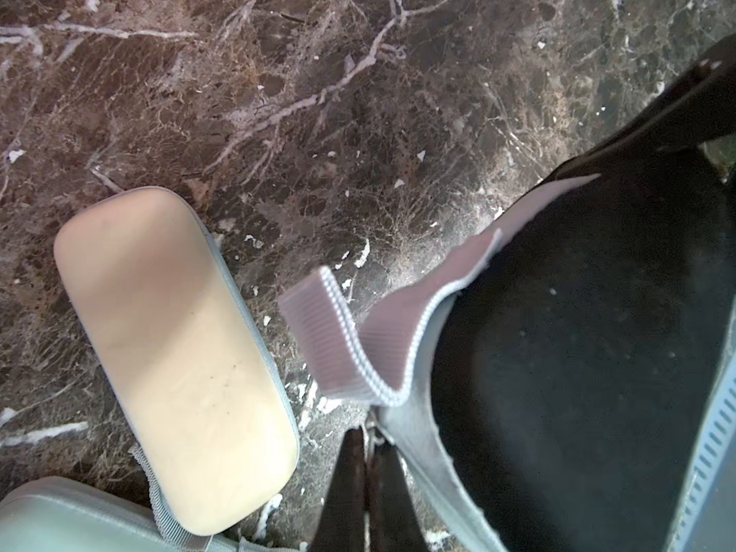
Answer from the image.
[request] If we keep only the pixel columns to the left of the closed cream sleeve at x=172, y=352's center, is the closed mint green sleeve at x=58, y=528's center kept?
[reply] Yes
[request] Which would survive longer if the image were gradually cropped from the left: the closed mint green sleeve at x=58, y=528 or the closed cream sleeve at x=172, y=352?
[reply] The closed cream sleeve
